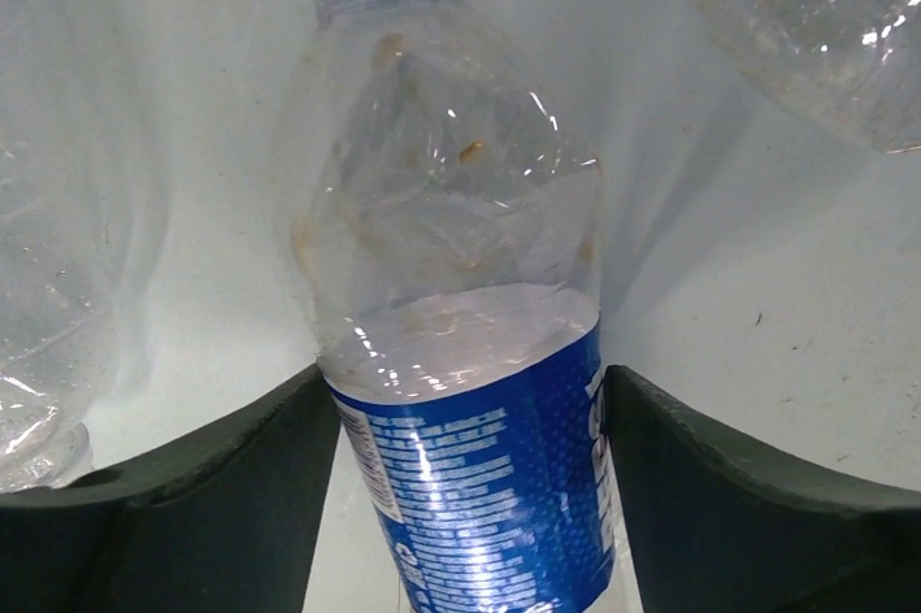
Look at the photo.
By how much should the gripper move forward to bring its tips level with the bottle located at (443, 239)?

0.3 inches more.

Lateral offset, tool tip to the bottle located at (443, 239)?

From here, 0.2 inches left.

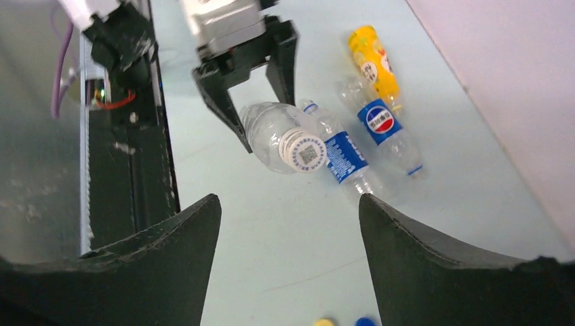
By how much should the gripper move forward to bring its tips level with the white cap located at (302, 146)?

2.3 inches more.

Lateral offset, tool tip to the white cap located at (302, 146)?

From here, 0.4 inches right.

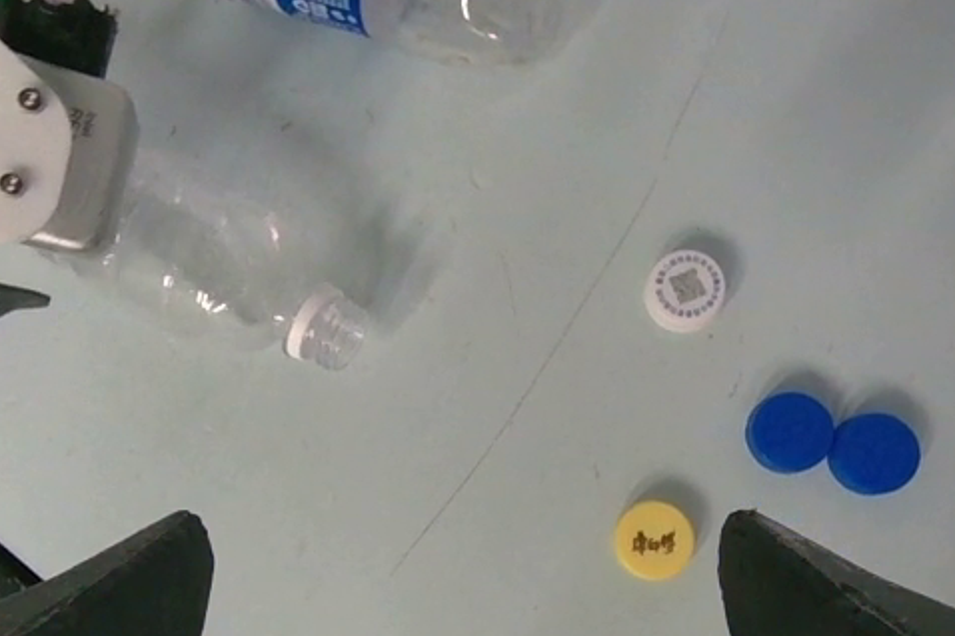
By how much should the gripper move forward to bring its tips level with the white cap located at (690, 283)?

6.5 inches more.

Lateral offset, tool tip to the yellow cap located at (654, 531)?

From here, 2.8 inches right.

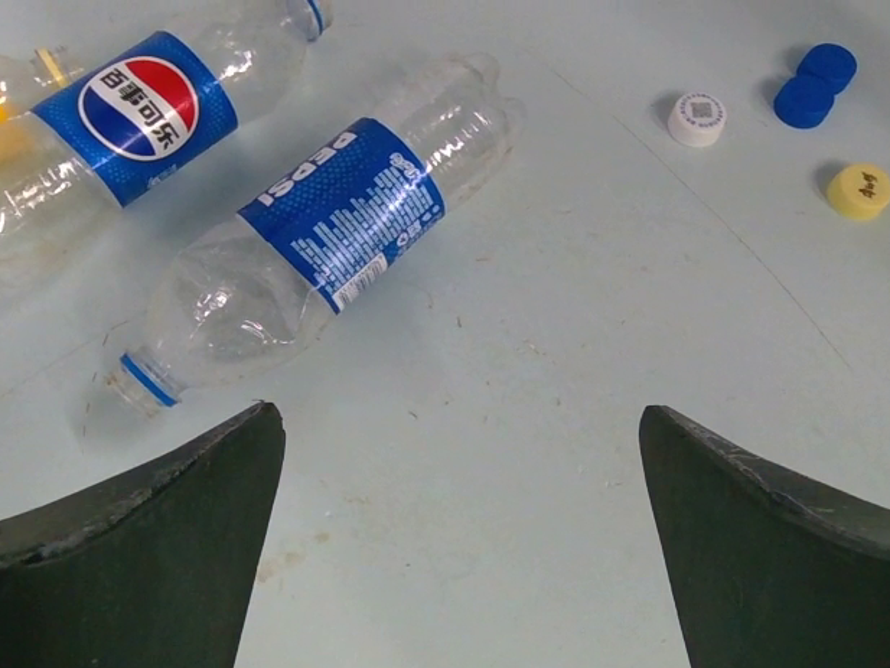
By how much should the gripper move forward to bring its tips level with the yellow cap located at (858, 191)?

7.5 inches more.

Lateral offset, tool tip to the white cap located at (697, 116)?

From here, 5.3 inches right.

